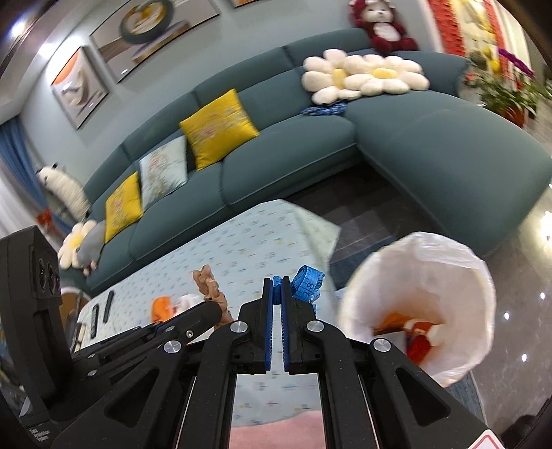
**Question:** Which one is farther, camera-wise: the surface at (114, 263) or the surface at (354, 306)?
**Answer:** the surface at (114, 263)

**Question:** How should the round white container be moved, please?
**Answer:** Please hold it by its rim and keep it upright so that nothing inside falls out.

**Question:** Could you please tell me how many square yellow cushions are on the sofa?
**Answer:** There are two square yellow cushions on the sofa.

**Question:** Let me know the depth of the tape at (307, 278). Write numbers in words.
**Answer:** five inches

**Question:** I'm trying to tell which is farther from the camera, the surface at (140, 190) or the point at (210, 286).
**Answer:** the surface at (140, 190)

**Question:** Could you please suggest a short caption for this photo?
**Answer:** Gripper in a living room

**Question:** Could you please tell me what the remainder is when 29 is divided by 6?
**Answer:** The remainder is 5, because 6 times 4 is 24.

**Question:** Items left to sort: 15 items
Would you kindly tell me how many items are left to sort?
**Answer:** 15 items

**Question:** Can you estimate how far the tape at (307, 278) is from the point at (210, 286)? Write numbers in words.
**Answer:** three inches

